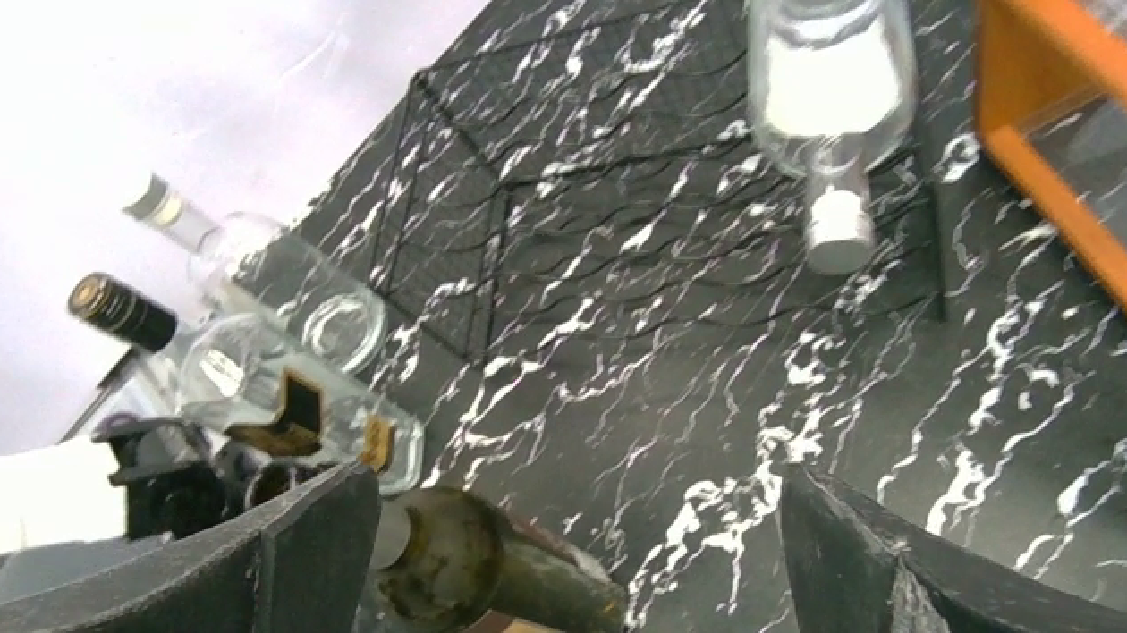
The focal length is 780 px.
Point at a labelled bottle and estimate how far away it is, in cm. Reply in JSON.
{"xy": [258, 388], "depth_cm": 49.3}
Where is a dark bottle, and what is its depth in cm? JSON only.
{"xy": [489, 585], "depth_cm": 37.6}
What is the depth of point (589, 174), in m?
0.704
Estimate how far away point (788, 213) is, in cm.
60.6
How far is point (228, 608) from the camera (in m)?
0.089
